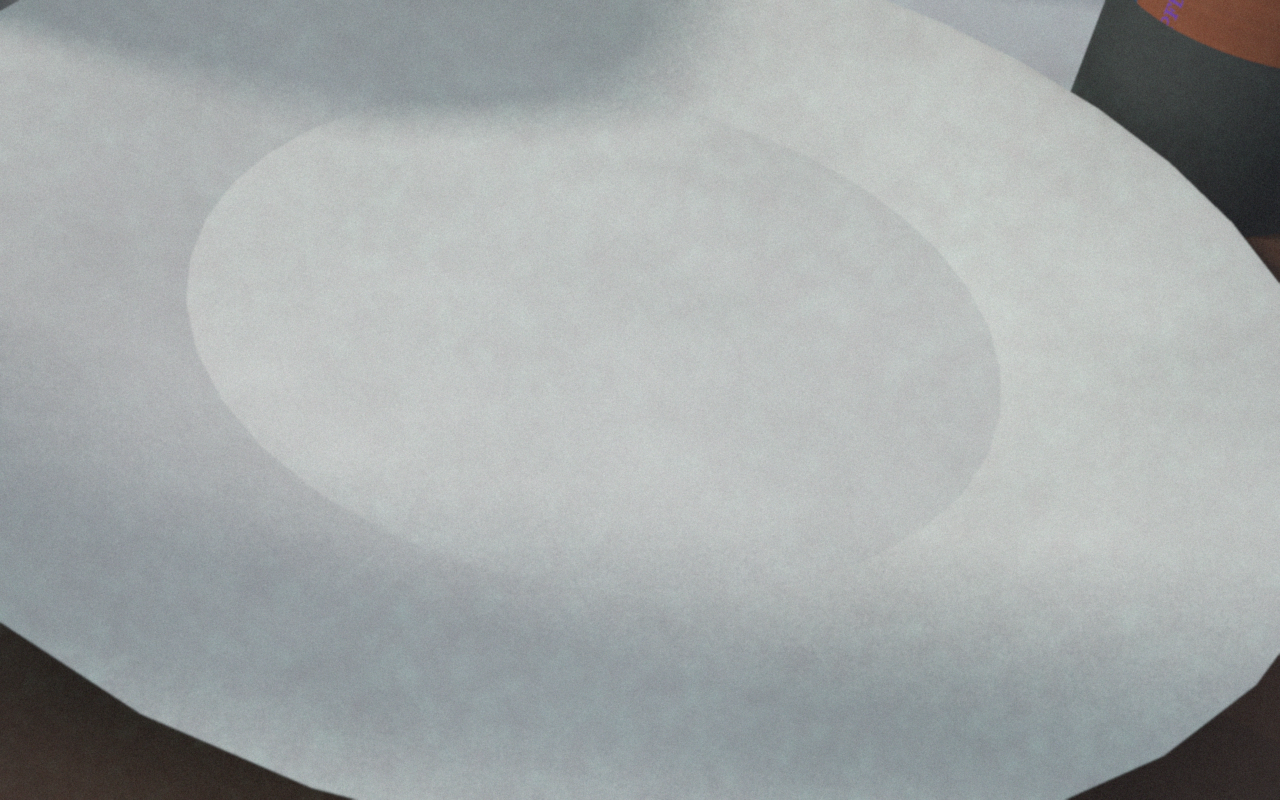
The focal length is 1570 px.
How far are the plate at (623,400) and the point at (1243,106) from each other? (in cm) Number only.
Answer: 15.5
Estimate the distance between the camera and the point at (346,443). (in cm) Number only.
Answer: 24.1
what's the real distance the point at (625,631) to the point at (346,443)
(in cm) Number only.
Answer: 5.6
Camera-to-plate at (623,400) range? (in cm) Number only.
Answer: 26.0
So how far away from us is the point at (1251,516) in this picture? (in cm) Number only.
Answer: 24.5
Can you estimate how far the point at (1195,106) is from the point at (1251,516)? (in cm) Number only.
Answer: 11.7
